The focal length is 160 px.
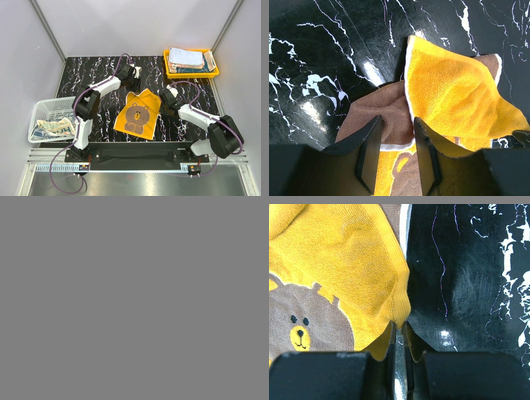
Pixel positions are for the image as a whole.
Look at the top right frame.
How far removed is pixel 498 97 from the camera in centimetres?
23.2

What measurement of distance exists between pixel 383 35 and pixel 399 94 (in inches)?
2.58

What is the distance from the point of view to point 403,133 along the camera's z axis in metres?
0.160

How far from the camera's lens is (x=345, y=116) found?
176 mm

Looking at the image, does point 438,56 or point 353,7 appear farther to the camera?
point 438,56

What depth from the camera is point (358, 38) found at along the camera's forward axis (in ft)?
0.528

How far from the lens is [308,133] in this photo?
16.7 centimetres

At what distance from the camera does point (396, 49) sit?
17.7 cm

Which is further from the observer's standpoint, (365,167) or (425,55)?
(425,55)

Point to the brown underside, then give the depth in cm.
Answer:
(385,112), 15.6 cm

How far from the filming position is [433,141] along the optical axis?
8.6cm

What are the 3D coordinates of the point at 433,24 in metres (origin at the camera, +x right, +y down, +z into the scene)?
(0.039, -0.088, 0.185)

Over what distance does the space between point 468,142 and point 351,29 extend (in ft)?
0.742

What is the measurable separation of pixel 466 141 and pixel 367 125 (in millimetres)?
192

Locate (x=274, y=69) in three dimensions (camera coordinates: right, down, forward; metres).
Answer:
(-0.115, -0.027, 0.143)

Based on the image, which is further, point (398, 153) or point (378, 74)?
point (398, 153)

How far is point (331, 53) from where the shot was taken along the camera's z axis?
0.512ft

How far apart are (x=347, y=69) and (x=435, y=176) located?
138 millimetres
